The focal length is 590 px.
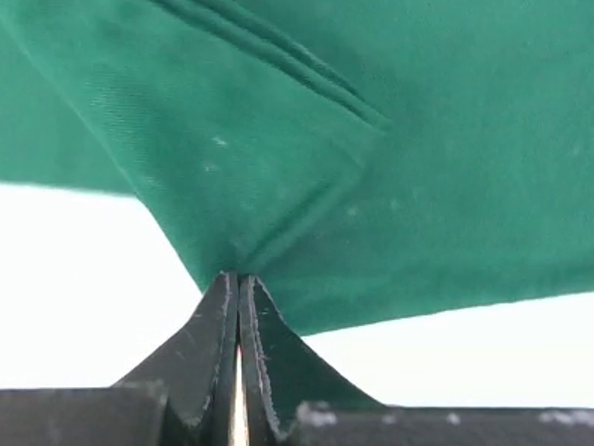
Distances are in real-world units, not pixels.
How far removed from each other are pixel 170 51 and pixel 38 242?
10.3 cm

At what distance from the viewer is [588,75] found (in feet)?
0.65

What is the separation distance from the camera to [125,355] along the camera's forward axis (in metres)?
0.26

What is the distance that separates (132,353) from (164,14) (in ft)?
0.51

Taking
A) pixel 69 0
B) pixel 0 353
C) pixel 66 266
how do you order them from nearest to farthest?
pixel 69 0 < pixel 66 266 < pixel 0 353

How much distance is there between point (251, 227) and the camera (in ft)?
0.66

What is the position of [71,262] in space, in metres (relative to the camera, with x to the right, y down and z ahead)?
(-0.094, 0.016, 0.237)

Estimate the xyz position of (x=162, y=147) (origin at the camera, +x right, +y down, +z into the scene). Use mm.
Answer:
(-44, -25, 192)

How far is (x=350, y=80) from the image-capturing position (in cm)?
19.4

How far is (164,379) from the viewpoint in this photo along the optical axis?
0.266 feet

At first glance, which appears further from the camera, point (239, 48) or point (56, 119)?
point (56, 119)

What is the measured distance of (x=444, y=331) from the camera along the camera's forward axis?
0.808ft

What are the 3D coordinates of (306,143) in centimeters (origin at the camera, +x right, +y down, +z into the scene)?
(0.3, -2.6, 19.6)

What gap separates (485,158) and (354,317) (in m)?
0.07

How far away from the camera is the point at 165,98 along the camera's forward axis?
7.38 inches

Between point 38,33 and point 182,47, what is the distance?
0.160 feet

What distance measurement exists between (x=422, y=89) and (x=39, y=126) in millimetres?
136

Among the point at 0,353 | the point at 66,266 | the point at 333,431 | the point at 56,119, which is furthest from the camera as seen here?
the point at 0,353

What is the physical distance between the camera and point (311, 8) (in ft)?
0.61

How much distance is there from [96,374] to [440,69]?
201mm

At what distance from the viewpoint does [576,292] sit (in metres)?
0.23

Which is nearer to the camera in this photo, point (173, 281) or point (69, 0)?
point (69, 0)

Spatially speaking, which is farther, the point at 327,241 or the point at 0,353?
the point at 0,353
